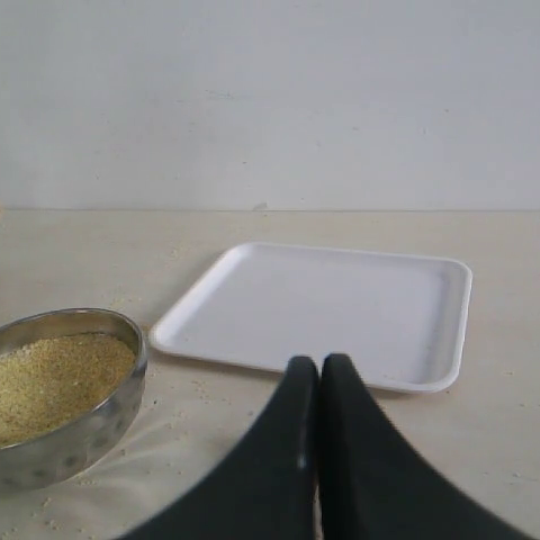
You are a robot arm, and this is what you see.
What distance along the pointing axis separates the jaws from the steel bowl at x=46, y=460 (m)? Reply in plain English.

To be level with the steel bowl at x=46, y=460, the gripper must still advance 0.154 meters.

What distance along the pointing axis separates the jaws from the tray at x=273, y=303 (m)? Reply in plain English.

To be level with the tray at x=273, y=303, the gripper must still advance 0.372 meters.

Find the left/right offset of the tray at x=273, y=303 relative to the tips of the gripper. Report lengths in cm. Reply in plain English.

Measured sideways from the fingers, the position of the tray at x=273, y=303 is 4.2 centimeters to the left.

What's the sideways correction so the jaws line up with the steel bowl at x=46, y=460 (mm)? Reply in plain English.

Taken left-right from the claw, the steel bowl at x=46, y=460 is located 154 millimeters to the left.

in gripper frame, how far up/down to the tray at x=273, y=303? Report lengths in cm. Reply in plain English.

For the arm to point straight at the tray at x=273, y=303, its up/down shift in the gripper frame is 16.1 centimeters down.

